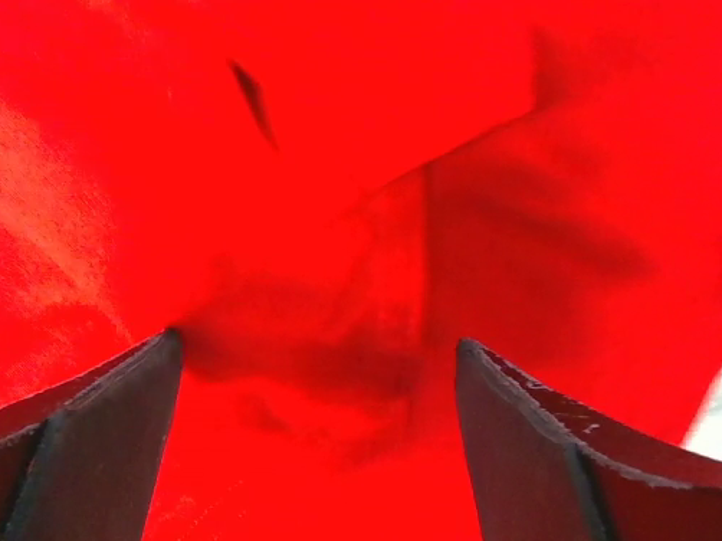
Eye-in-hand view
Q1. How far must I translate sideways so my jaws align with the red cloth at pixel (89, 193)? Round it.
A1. Left: 0.06 m.

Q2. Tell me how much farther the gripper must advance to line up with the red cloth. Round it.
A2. Approx. 0.03 m.

